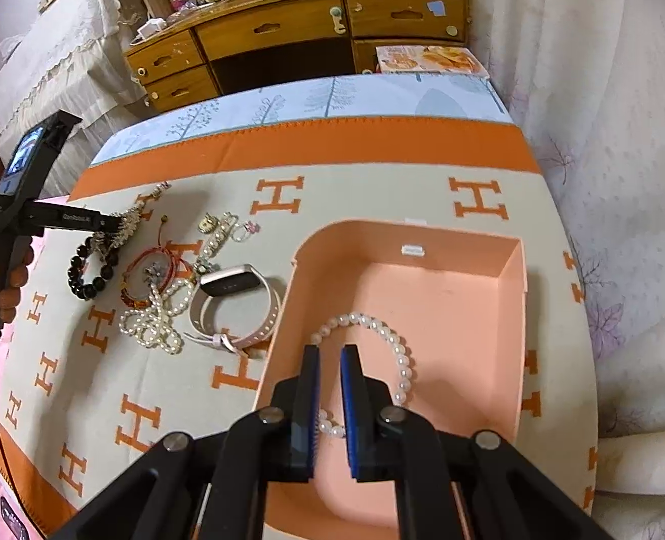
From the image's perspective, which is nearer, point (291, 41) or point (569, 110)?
point (569, 110)

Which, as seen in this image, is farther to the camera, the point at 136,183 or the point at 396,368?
the point at 136,183

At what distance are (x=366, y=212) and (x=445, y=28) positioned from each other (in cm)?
81.0

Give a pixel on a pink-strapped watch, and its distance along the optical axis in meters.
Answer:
(231,283), 0.218 meters

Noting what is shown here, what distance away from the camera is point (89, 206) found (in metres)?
0.344

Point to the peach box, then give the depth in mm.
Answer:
(512,289), 161 mm

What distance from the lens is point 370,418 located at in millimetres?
75

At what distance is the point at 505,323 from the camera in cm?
16.5

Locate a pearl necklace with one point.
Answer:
[153, 319]

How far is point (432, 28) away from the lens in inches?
25.51

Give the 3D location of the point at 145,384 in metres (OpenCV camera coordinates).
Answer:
(-0.149, 0.091, 0.201)

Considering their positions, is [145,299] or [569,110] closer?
[145,299]

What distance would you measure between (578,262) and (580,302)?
187mm

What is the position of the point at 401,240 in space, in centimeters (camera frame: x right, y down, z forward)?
(4.3, -1.8, 18.8)

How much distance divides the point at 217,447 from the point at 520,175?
0.984 feet

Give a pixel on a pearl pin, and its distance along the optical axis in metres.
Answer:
(222, 227), 0.262 metres

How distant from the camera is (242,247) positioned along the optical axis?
0.819ft

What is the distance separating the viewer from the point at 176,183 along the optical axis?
31.5 cm

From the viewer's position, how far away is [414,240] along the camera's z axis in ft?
0.607

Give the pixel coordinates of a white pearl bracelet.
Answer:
(401,359)

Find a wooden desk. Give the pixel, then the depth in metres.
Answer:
(276, 26), 0.714 metres

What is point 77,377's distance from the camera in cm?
21.3

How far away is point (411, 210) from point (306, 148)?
131 mm
